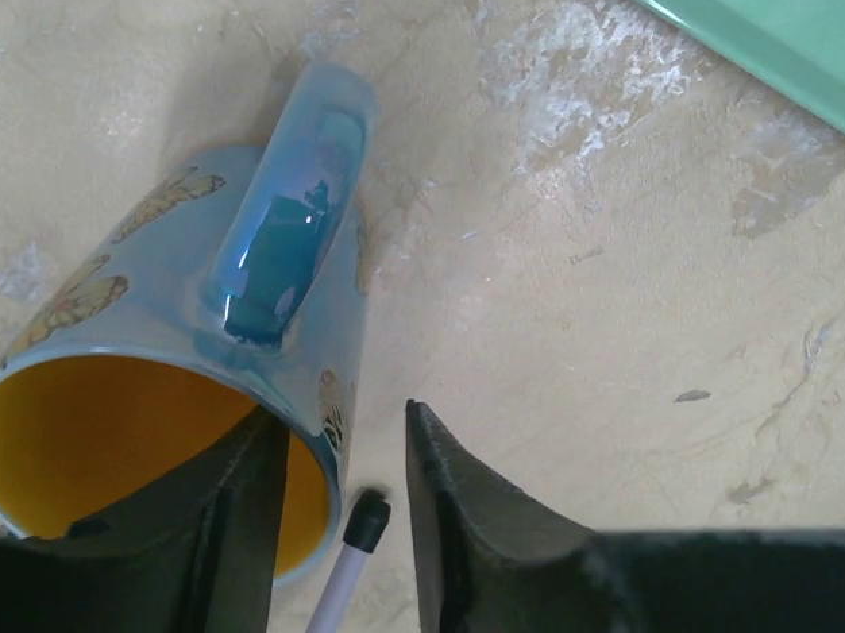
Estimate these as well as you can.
The mug at (199,328): left or right of the hand?

left

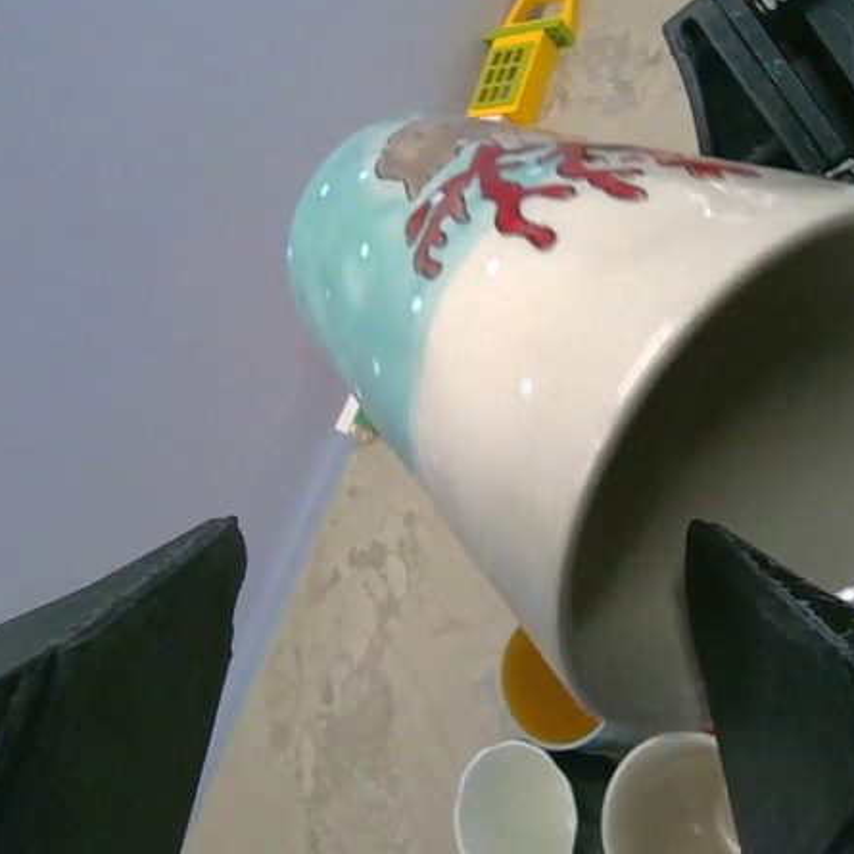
The white mug at (515,795): left or right of the hand?

right

